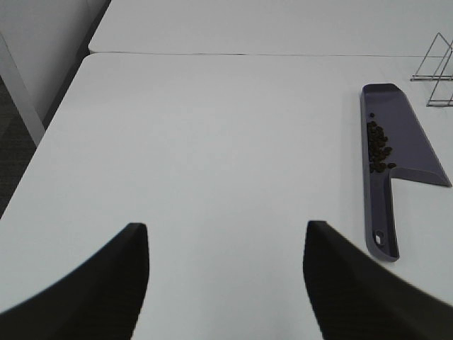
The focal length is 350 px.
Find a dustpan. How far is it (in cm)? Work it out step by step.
Location: (396, 138)
Opposite edges: (363, 173), (444, 171)
Apparent size = sqrt((444 - 363)**2 + (173 - 171)**2) = 81 px
True size ~ 12.1 cm
Distance from the camera = focal length * true size / apparent size = 350 * 12.1 / 81 = 52.3 cm
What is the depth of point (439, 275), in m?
0.401
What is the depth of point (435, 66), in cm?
69.4
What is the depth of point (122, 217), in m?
0.448
